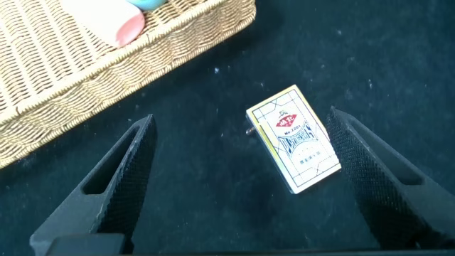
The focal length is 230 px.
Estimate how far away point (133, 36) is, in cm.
27.4
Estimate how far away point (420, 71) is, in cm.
26.2
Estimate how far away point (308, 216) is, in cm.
22.9
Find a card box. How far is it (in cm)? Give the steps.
Location: (294, 139)
Edge pixels: (270, 97), (319, 180)
Apparent size = √((319 - 270)² + (180 - 97)²) = 96 px
True size ≈ 9.6 cm
Distance from the camera = focal length · true size / apparent size = 230 · 9.6 / 96 = 23.0 cm
